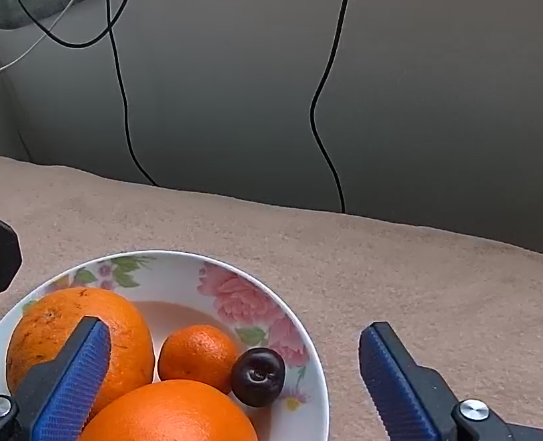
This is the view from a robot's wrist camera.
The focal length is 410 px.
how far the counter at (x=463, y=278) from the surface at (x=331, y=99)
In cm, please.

20.4

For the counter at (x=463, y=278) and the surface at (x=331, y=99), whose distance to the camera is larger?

surface at (x=331, y=99)

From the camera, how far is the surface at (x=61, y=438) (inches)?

2.9

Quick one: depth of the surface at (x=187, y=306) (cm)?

20.6

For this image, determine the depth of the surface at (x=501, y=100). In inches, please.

12.1

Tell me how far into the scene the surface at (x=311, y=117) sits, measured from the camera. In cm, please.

34.9

